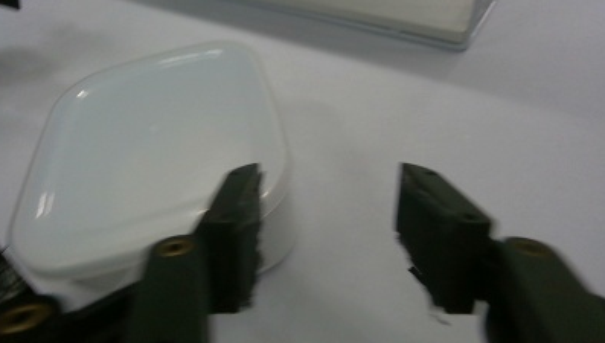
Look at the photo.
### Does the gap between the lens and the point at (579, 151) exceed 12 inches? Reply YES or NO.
NO

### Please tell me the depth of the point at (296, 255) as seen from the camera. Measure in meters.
0.178 meters

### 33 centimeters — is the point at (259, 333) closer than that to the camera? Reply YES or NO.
YES

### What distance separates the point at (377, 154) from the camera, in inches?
8.4 inches

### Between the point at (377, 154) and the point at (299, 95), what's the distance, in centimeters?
8.2 centimeters

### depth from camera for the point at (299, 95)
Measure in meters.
0.257 meters

